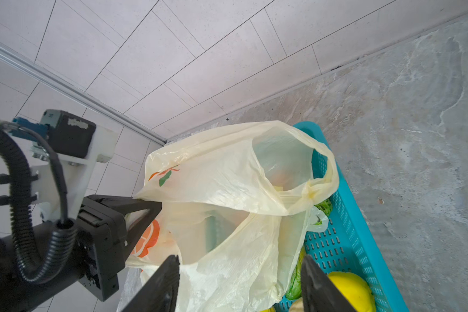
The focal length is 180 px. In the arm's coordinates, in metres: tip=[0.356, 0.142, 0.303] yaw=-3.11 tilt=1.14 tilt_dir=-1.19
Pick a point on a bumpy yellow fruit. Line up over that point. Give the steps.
Bumpy yellow fruit: at (353, 287)
Where the gripper would land: (340, 272)
Offset right in the image ≈ 0.013 m
Offset up in the image ≈ -0.017 m
Image right, in the arm's axes = (cos(yaw), sin(yaw)) = (cos(-3.11), sin(-3.11)) = (-1.000, -0.032)
Image up, in the arm's axes = (-sin(yaw), cos(yaw)) = (0.032, -1.000)
Move = offset right × image right + offset up × image up = 0.013 × (-1.000, -0.032) + (-0.017) × (0.032, -1.000) = (-0.014, 0.017) m
Target = tip + move = (0.356, 0.142) + (-0.014, 0.017) = (0.342, 0.159) m
Length of the move = √((-0.014)² + 0.017²) = 0.022 m
Lined up to begin with (within 0.02 m)? 0.022 ≥ 0.02, so no
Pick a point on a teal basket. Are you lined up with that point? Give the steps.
Teal basket: at (342, 248)
Where the gripper would land: (340, 272)
Offset right in the image ≈ 0.004 m
Offset up in the image ≈ 0.033 m
Image right, in the arm's axes = (cos(yaw), sin(yaw)) = (cos(-3.11), sin(-3.11)) = (-1.000, -0.032)
Image up, in the arm's axes = (-sin(yaw), cos(yaw)) = (0.032, -1.000)
Move = offset right × image right + offset up × image up = 0.004 × (-1.000, -0.032) + 0.033 × (0.032, -1.000) = (-0.003, -0.033) m
Target = tip + move = (0.356, 0.142) + (-0.003, -0.033) = (0.353, 0.109) m
Length of the move = √((-0.003)² + (-0.033)²) = 0.033 m
Lined up (within 0.02 m)? 0.033 ≥ 0.02, so no
